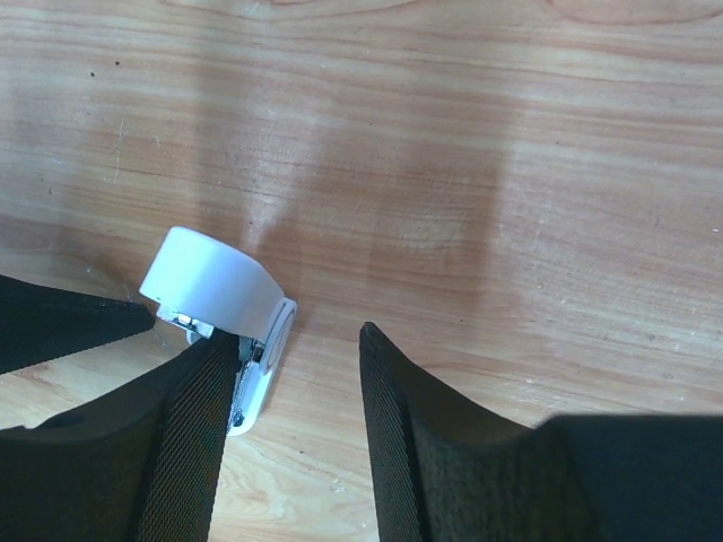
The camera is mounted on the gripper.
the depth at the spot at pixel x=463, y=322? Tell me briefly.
The spot at pixel x=463, y=322 appears at a camera distance of 157 millimetres.
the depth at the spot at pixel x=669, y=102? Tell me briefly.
The spot at pixel x=669, y=102 appears at a camera distance of 128 millimetres.
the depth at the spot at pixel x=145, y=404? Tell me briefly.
The spot at pixel x=145, y=404 appears at a camera distance of 80 millimetres.
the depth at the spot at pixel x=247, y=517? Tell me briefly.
The spot at pixel x=247, y=517 appears at a camera distance of 203 millimetres.
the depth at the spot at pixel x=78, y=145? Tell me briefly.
The spot at pixel x=78, y=145 appears at a camera distance of 158 millimetres.
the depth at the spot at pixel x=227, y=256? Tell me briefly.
The spot at pixel x=227, y=256 appears at a camera distance of 103 millimetres.
